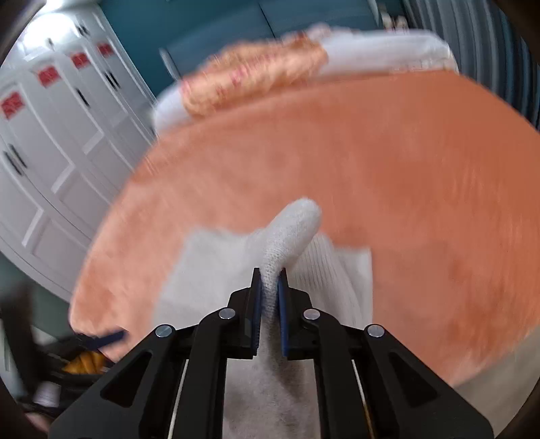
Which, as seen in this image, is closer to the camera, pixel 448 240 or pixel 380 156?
pixel 448 240

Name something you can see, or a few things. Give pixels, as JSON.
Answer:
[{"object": "white cupboard doors", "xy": [40, 142]}, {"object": "white knitted garment", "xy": [297, 232]}]

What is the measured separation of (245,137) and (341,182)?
0.37m

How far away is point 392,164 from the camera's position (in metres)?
0.33

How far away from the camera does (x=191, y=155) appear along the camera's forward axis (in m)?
0.68

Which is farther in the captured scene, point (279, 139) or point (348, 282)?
point (279, 139)

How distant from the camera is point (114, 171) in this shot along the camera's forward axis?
4.182ft

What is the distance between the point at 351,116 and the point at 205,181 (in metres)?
0.43

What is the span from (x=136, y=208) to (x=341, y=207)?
64.1 cm

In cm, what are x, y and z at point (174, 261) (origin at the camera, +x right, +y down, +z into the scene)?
(-19.1, 8.2, 37.4)

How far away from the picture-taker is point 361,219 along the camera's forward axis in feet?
0.94

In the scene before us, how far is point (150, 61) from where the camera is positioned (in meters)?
1.37

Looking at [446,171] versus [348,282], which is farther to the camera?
[446,171]

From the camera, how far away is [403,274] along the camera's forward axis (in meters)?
0.21

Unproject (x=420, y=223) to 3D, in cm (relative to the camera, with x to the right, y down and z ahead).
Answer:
(21.5, 0.6, 24.3)

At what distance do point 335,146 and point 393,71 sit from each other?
2.235 ft

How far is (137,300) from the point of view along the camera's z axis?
347mm

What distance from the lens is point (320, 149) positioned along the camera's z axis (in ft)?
1.41
